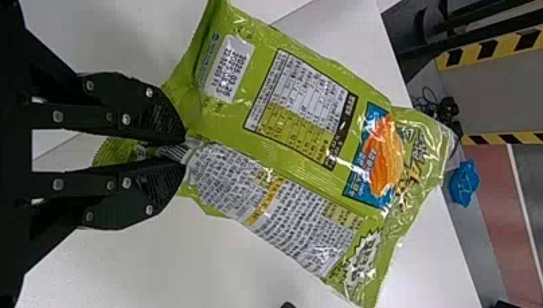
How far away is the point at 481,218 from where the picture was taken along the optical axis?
244.8 cm

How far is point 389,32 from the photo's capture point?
5.540 feet

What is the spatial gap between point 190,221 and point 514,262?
3.889m

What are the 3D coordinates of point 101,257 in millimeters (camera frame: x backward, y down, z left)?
(-292, 103, 169)

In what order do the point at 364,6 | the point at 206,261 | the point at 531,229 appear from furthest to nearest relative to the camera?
the point at 531,229, the point at 364,6, the point at 206,261

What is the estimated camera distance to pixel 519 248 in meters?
3.071

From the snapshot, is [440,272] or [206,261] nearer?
[206,261]

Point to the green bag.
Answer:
(303, 104)

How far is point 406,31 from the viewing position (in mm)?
1790

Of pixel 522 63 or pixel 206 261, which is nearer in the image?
pixel 206 261

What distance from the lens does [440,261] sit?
581 mm

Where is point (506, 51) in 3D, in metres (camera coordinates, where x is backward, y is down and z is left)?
(-1.668, -0.602, -1.377)

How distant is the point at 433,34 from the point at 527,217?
8.723 feet

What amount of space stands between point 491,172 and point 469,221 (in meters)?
0.663

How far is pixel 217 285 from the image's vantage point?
1.179ft

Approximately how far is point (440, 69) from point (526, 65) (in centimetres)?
46.2

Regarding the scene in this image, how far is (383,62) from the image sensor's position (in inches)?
17.69

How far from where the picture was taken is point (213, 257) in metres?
0.357
